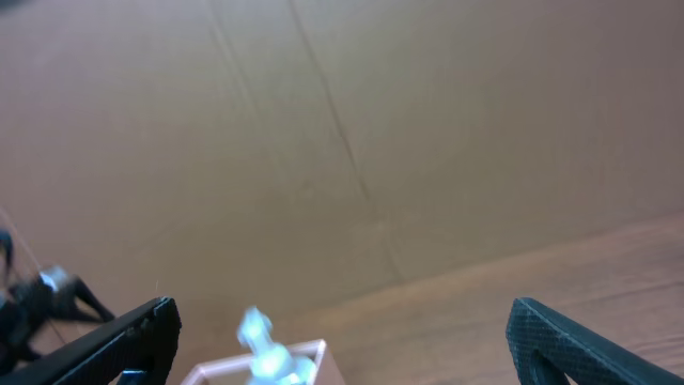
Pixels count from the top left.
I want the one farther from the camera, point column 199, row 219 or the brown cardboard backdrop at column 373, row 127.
point column 199, row 219

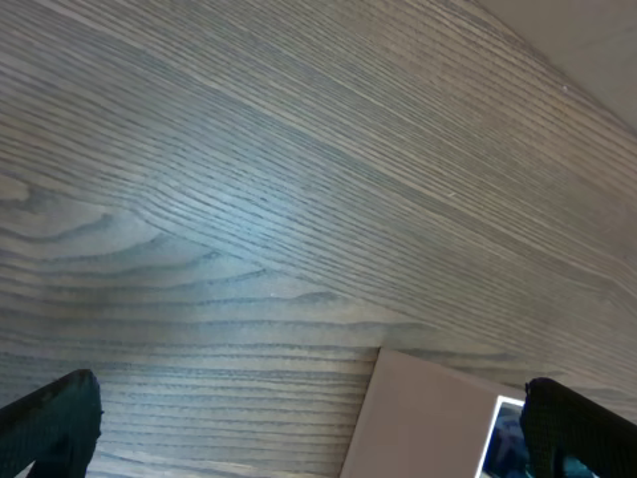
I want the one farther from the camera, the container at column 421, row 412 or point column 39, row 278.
the container at column 421, row 412

